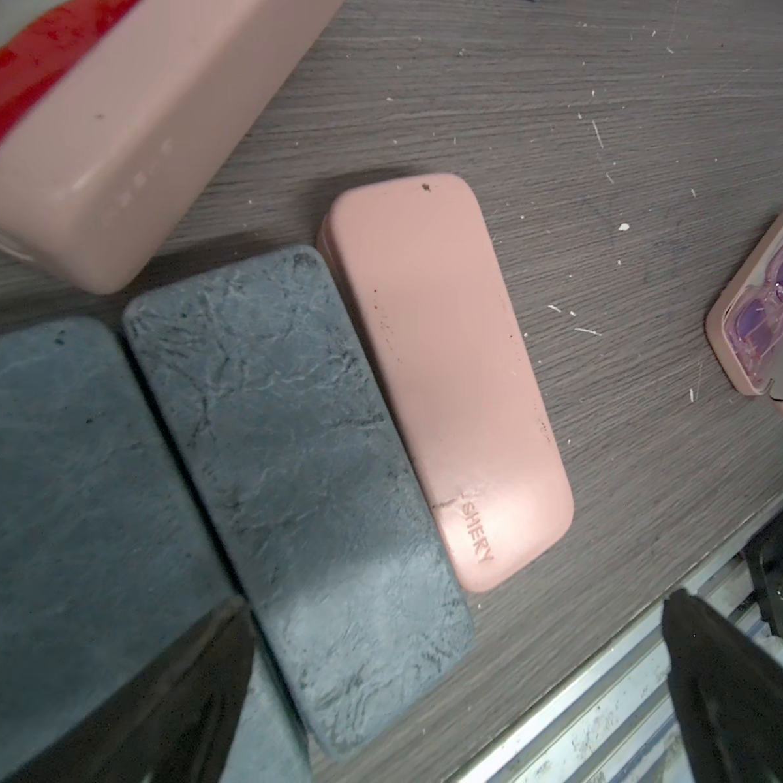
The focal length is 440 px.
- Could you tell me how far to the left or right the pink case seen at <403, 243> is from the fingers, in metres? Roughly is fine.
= 0.02 to the left
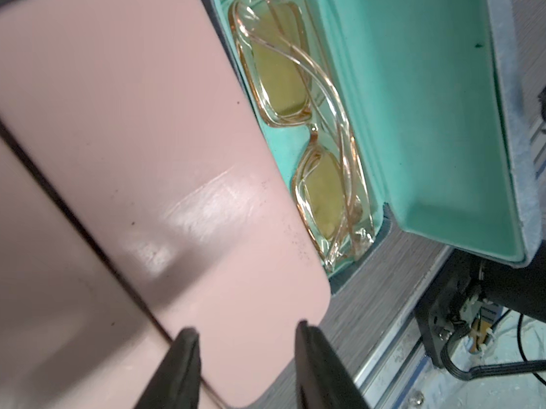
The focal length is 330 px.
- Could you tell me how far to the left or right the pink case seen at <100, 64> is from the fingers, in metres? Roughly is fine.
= 0.04 to the left
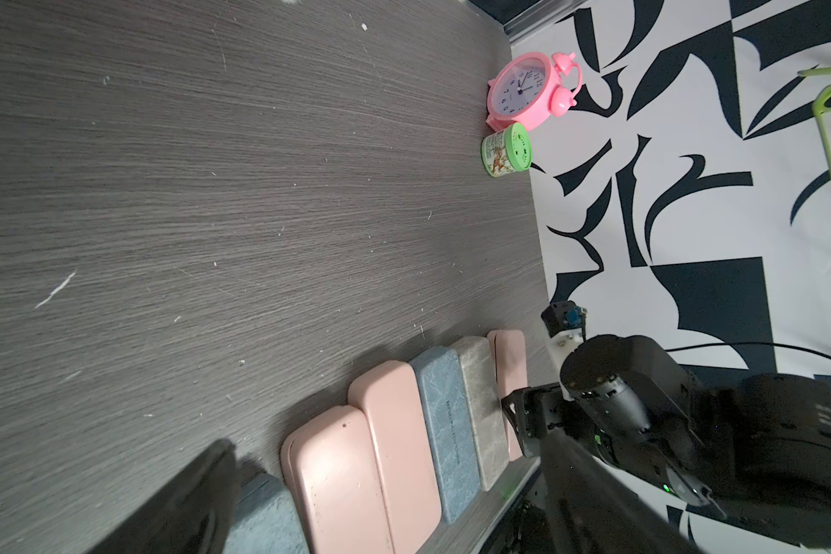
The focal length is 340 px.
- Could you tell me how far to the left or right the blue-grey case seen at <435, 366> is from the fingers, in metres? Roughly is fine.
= 0.05 to the right
